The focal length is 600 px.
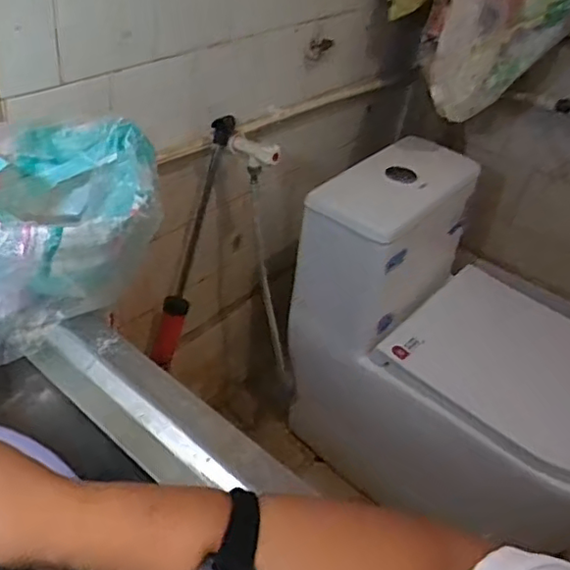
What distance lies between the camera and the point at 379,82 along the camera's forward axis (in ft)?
4.535

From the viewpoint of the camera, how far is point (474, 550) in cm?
34.7

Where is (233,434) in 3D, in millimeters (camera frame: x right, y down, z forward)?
(-42, 117, 481)

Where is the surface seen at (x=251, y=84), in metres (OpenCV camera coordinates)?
(-0.061, -0.358, 1.055)

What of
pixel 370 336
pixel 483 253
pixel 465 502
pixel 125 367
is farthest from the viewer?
pixel 483 253

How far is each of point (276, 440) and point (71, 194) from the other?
1045 mm

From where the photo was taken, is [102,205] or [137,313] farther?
[137,313]

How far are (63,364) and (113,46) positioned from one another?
448 millimetres

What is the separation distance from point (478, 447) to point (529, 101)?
93.1cm

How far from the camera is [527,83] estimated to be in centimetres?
155.2

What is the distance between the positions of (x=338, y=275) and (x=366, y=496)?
0.575m

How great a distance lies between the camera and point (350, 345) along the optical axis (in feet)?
3.722

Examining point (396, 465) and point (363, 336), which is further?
point (396, 465)

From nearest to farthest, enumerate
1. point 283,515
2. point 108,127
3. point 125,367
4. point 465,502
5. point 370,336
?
point 283,515 → point 125,367 → point 108,127 → point 370,336 → point 465,502

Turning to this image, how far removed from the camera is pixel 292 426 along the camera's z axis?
143.7cm

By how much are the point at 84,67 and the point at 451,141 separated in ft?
2.381

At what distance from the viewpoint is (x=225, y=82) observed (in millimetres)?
999

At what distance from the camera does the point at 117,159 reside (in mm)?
574

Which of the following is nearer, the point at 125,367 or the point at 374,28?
the point at 125,367

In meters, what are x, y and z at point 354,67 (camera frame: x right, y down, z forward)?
(0.147, -0.469, 1.285)

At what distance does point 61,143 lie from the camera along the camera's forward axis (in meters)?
0.577

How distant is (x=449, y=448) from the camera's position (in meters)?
1.131
